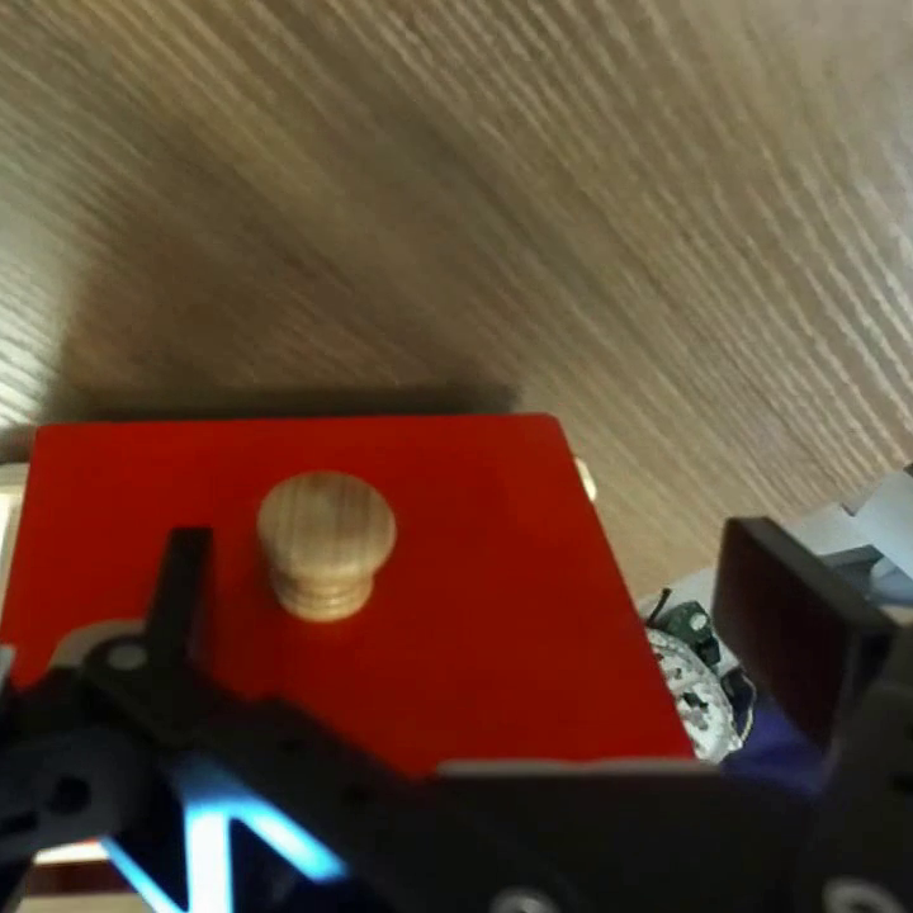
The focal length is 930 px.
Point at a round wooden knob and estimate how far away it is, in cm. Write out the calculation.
Pixel: (326, 539)
Edges: (327, 471), (327, 623)
Apparent size = 623 - 471 = 152 px
True size ≈ 2.7 cm
Distance = focal length × true size / apparent size = 930 × 2.7 / 152 = 16.5 cm
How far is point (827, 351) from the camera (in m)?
0.217
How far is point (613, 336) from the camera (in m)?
0.211
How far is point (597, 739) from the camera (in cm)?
15.3
